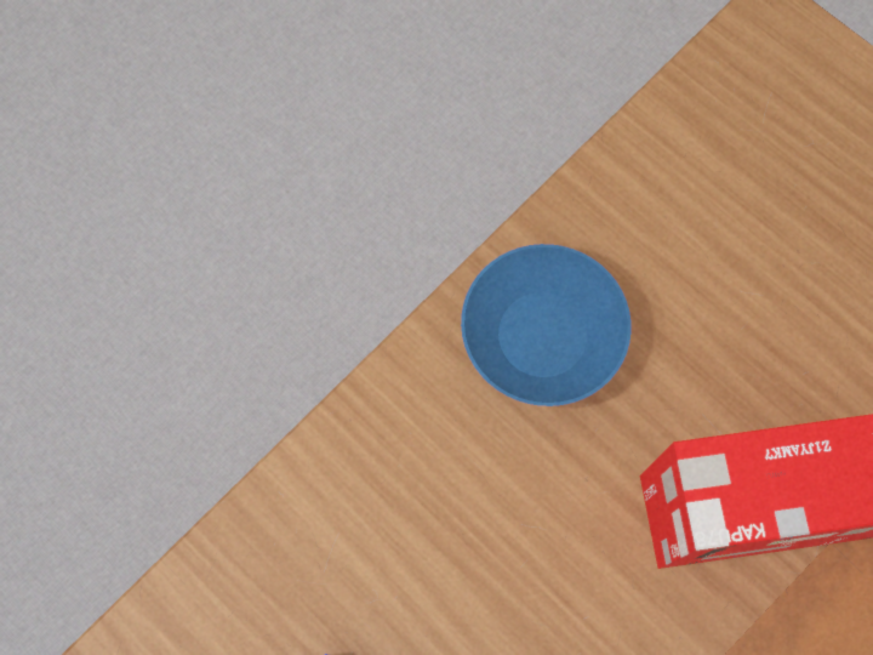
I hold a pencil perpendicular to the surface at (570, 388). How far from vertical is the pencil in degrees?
46
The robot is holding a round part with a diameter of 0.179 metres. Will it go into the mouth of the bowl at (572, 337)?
No.
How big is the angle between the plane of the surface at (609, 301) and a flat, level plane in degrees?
48
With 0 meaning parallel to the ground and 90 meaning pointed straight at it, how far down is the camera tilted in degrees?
73
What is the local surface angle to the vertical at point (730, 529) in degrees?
90
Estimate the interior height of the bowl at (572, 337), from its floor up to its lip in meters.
0.020
